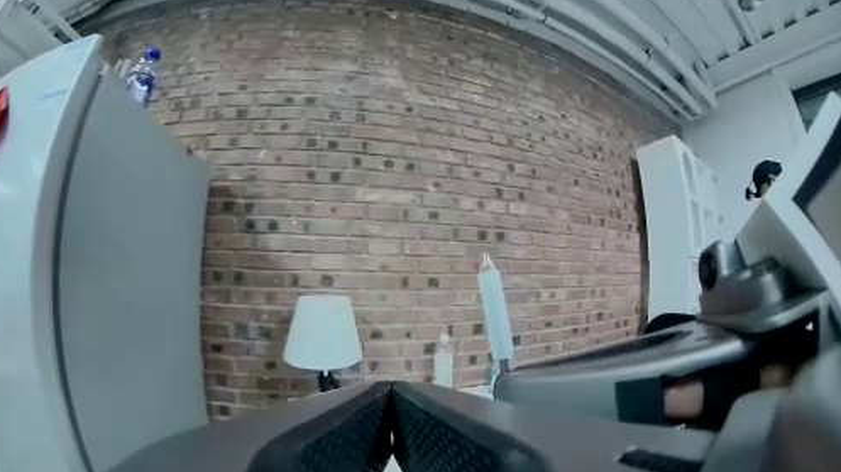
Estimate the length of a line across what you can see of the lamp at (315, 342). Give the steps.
Actual size ≈ 18.9 cm
Edges: (286, 342), (359, 342)
Size in the image = 359 − 286 = 73 px
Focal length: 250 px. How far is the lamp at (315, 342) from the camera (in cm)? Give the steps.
Depth = focal length × actual size ÷ size in the image = 250 × 18.9 ÷ 73 = 64.7 cm
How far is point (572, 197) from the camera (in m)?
1.016
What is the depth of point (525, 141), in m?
0.985
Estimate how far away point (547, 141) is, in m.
1.009
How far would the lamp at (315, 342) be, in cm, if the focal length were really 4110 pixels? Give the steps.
Depth = focal length × actual size ÷ size in the image = 4110 × 18.9 ÷ 73 = 1064.1 cm
